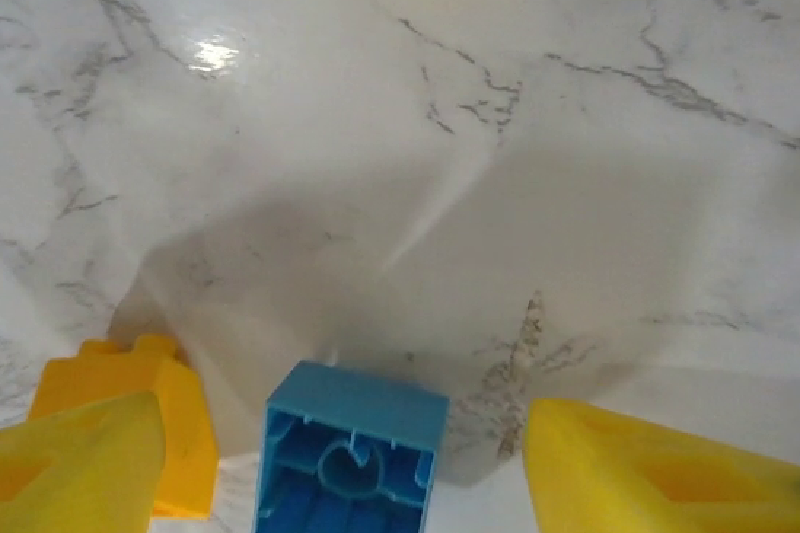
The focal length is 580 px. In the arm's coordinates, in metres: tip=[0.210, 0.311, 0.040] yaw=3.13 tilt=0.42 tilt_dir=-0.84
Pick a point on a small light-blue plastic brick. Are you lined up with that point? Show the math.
Small light-blue plastic brick: at (351, 469)
Spot straight below the gripper: (365, 391)
Gap right in the picture ≈ -0.004 m
Gap up in the picture ≈ -0.018 m
Picture right, in the arm's axes = (cos(yaw), sin(yaw)) = (cos(3.13), sin(3.13)) = (-1.000, 0.012)
Picture up, in the arm's axes = (-sin(yaw), cos(yaw)) = (-0.012, -1.000)
Move = gap right × picture right + gap up × picture up = -0.004 × (-1.000, 0.012) + (-0.018) × (-0.012, -1.000) = (0.004, 0.018) m
Goal = tip + move = (0.210, 0.311) + (0.004, 0.018) = (0.214, 0.329) m
Distance to move = √(0.004² + 0.018²) = 0.018 m
Lined up (within 0.02 m)? 0.018 < 0.02, so yes
